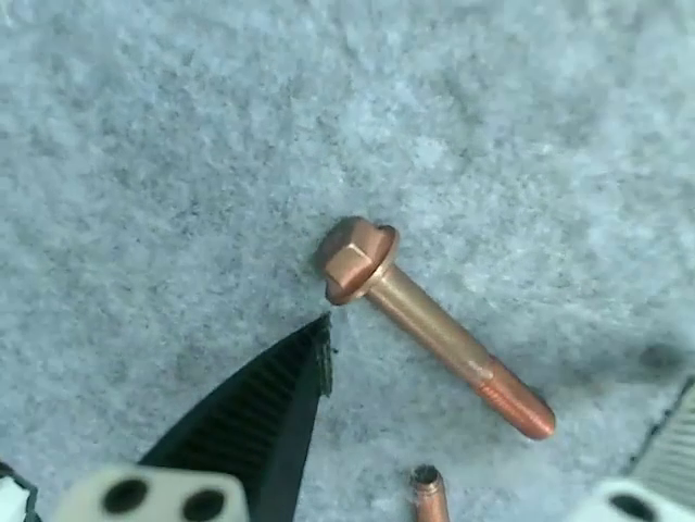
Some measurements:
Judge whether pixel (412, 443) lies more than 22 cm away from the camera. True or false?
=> false
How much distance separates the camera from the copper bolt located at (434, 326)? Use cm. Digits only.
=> 11.0
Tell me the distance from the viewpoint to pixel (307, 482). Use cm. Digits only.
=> 14.9
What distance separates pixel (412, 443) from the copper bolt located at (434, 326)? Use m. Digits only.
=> 0.045
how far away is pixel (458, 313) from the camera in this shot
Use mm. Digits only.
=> 117
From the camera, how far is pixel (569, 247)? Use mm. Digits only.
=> 106
